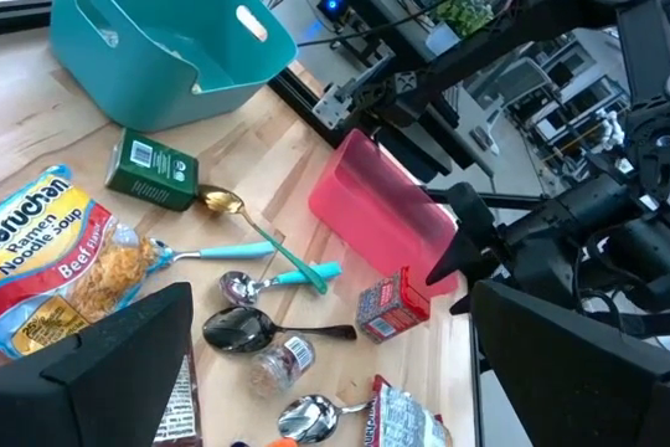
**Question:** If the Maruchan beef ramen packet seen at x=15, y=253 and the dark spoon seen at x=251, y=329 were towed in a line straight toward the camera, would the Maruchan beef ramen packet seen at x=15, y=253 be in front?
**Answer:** Yes.

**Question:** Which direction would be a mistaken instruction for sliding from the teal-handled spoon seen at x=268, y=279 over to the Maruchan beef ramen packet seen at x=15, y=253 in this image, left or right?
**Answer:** Right.

